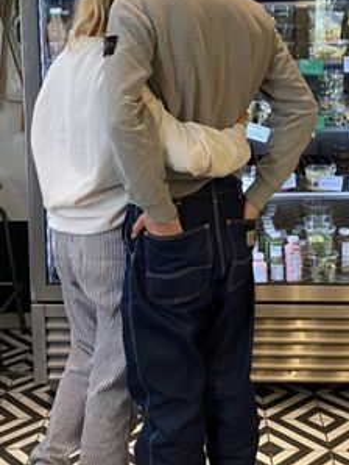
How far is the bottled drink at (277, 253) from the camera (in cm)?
318.0
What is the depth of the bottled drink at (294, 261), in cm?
315.6
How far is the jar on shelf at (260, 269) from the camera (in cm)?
317.2
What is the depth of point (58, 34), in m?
3.004
